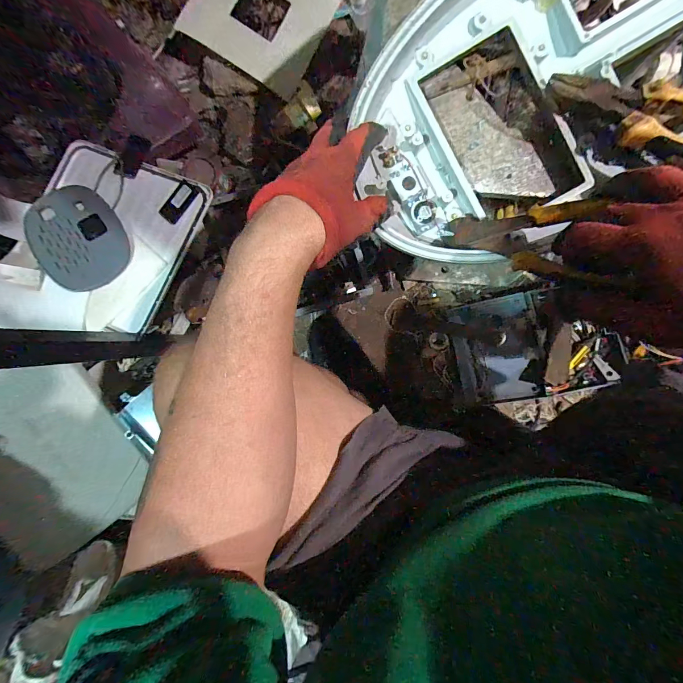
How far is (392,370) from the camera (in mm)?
732

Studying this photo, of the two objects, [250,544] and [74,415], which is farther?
[74,415]

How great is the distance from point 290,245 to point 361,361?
1.670ft

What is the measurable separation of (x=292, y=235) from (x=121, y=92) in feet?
2.12

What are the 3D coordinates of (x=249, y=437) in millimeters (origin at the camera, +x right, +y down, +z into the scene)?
(-60, 63, 225)

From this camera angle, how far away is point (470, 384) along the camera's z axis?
0.71m

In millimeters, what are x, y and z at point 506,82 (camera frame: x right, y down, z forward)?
(177, -277, 362)

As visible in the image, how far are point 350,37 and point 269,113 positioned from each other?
24.5 centimetres

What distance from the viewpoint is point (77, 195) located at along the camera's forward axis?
0.63 metres

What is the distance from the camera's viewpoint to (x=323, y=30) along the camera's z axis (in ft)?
2.38

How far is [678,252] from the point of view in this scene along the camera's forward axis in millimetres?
198

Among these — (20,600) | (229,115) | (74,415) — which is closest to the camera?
(20,600)

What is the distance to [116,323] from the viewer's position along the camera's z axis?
588mm

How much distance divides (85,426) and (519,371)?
81.9cm

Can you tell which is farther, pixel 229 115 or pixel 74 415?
pixel 229 115

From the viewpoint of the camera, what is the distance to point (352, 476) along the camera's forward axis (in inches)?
11.84

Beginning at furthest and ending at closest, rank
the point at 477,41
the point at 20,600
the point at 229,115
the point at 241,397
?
the point at 229,115 > the point at 20,600 > the point at 477,41 > the point at 241,397

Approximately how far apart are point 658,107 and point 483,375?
486 mm

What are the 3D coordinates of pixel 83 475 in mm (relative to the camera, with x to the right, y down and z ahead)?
(-468, 244, 623)

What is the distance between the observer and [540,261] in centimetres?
28.0

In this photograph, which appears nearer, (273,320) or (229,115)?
(273,320)

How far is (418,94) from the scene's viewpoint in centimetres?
35.1

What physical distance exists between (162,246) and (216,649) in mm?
604
